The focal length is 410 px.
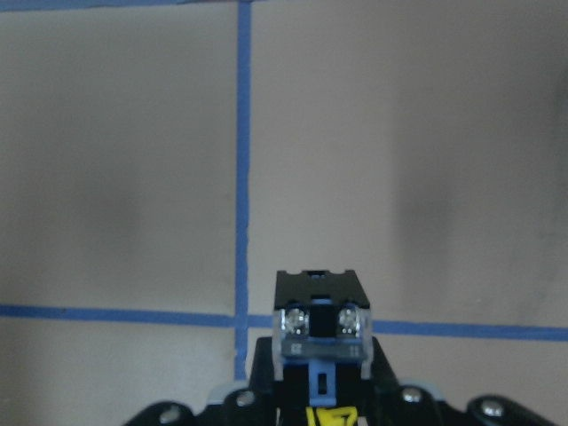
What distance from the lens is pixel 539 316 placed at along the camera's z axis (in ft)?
0.928

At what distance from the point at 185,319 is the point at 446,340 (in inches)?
7.48

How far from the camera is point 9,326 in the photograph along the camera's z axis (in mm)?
325

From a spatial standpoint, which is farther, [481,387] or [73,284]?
[73,284]

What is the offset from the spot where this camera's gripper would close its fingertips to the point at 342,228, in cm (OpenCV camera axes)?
(2.9, -4.8, 13.4)

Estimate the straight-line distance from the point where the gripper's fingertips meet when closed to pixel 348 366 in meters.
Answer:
0.036

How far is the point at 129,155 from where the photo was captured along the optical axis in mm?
310

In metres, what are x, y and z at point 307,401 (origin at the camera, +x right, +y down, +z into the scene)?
(0.007, 0.058, 0.127)

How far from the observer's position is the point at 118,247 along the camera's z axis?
1.028 ft

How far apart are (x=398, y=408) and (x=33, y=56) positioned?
352 millimetres

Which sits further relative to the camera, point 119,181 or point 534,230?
point 119,181

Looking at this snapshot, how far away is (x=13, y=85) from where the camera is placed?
0.319 metres

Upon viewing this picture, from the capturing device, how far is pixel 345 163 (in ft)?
0.962

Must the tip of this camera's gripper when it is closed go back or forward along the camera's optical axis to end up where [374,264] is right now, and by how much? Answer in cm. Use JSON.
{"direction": "forward", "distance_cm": 13.3}

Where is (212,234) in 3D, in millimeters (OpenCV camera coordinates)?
(-54, 15, 305)

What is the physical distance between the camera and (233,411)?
10.8 cm

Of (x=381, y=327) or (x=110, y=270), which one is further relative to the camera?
(x=110, y=270)

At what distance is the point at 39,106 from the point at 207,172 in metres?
0.143

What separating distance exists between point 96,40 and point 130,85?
0.145 ft

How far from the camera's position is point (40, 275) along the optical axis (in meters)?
0.321

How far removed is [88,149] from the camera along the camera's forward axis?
0.313 meters

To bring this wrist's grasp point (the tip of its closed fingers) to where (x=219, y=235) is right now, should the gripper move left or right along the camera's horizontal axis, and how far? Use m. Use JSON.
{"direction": "left", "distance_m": 0.061}

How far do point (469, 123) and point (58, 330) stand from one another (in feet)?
1.123

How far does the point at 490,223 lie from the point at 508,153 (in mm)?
49

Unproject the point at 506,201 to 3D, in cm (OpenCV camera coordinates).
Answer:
(15.2, -0.9, 28.3)
